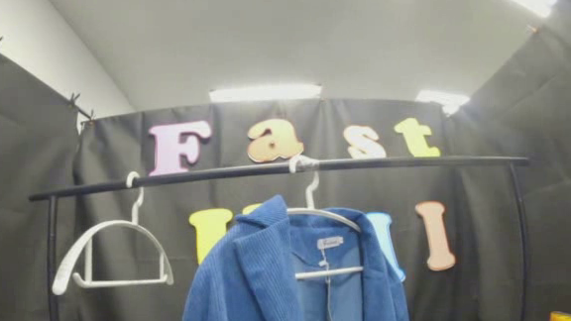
What depth would a depth sensor at the camera report for the black rail at x=269, y=166 in m?
0.51
camera to the spot at x=389, y=58 distance pls
(in m)
2.92
Depth order question: does the spot at x=10, y=306 come after the spot at x=370, y=86 going away from the camera? (Y/N)
N
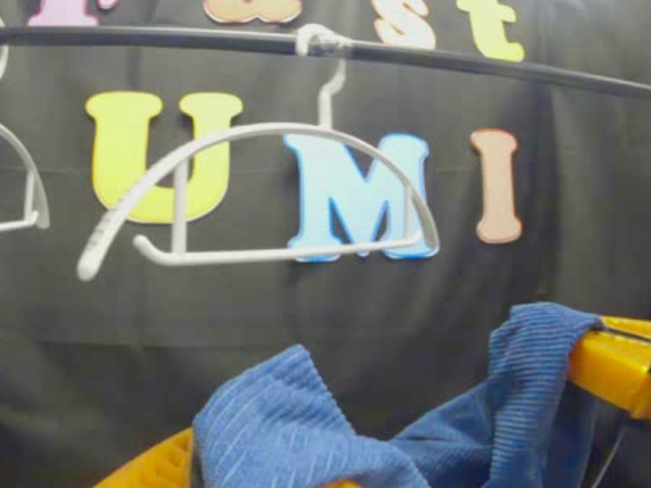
What depth would a depth sensor at the camera report for the spot at x=468, y=51 in m?
1.07
camera to the spot at x=212, y=331 distance pls
(in m)
0.93
Depth order question: does the spot at x=67, y=35 come after the spot at x=522, y=288 going away from the camera? (Y/N)
N
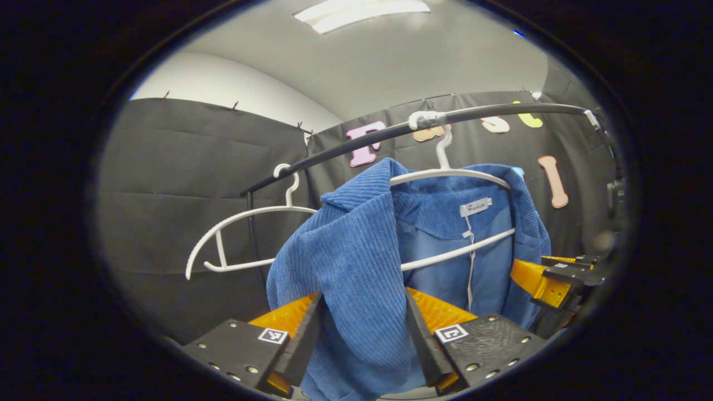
What depth would a depth sensor at the camera report for the spot at x=403, y=79 in m?
2.01
camera to the spot at x=293, y=166 distance pls
(in m)
0.32
Depth order question: does the spot at x=316, y=106 come after the spot at x=391, y=235 going away from the camera? (Y/N)
Y
